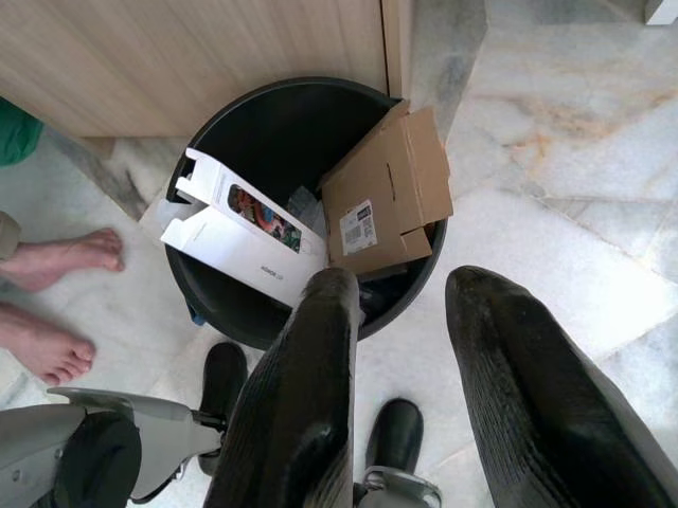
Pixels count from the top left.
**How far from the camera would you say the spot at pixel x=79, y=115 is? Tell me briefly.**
Along the camera's viewing axis, the spot at pixel x=79, y=115 is 672 mm out.

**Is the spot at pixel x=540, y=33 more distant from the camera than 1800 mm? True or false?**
false

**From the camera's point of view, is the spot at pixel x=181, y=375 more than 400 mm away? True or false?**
true

